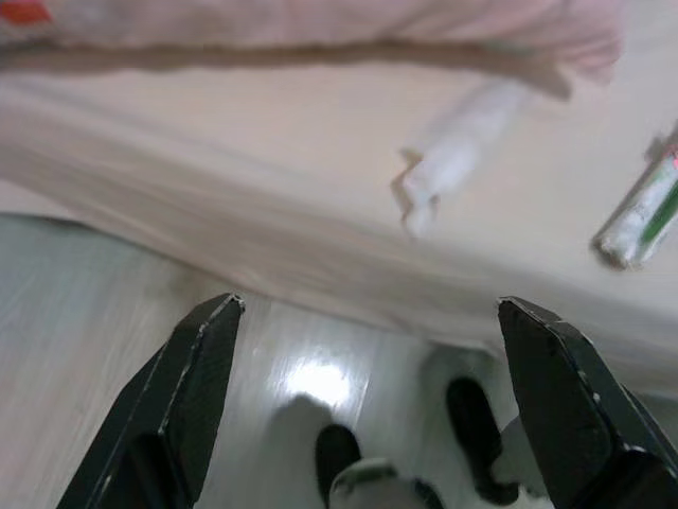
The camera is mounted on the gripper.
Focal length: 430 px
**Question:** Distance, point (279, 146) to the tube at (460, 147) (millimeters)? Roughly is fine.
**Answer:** 144 millimeters

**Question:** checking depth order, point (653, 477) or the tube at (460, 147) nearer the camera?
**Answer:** Point (653, 477)

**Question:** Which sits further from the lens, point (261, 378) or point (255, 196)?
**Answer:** Point (261, 378)

